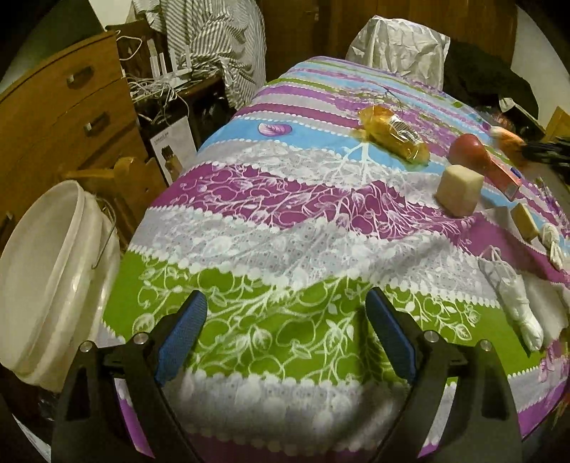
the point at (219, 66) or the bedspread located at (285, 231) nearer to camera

The bedspread located at (285, 231) is closer.

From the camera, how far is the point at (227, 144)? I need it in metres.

About 0.232 m from the camera.

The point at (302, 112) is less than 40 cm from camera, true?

Yes.

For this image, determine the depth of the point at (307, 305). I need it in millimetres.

I'd say 111 mm.

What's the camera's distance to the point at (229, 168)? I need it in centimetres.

I'd say 19.3 cm.

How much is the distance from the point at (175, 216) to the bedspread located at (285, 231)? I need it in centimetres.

The distance is about 8.9 cm.

